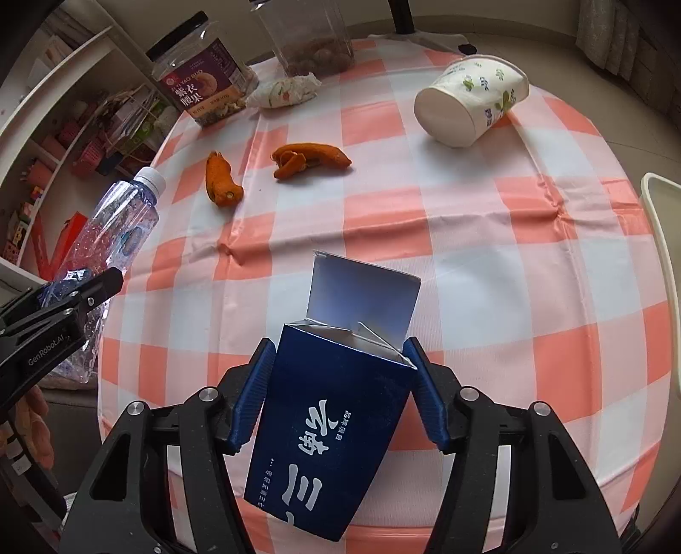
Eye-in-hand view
The estimated depth of the paper cup @ (470, 102) from the camera is 0.126m.
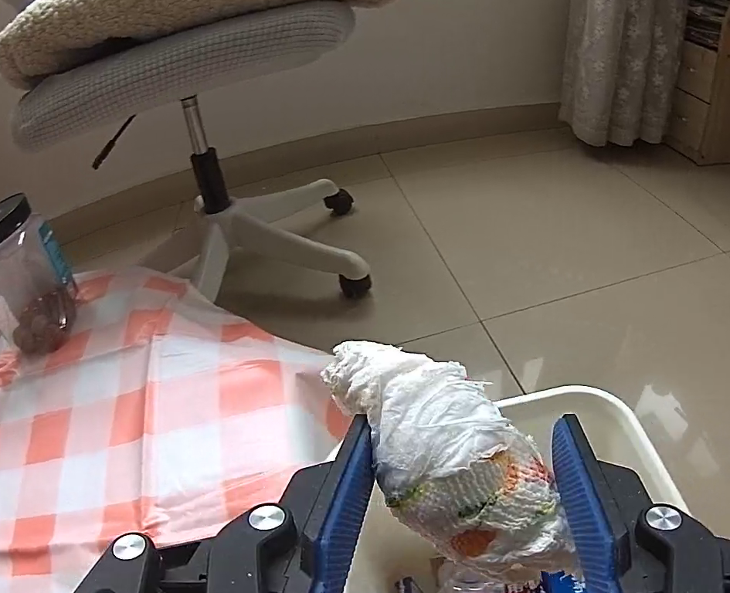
The estimated depth of pixel (110, 371) from the camera is 0.413m.
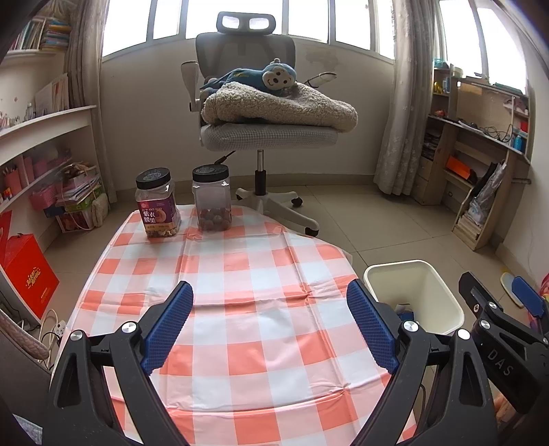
The estimated depth of the office chair @ (264, 138) from the camera is 0.569m.
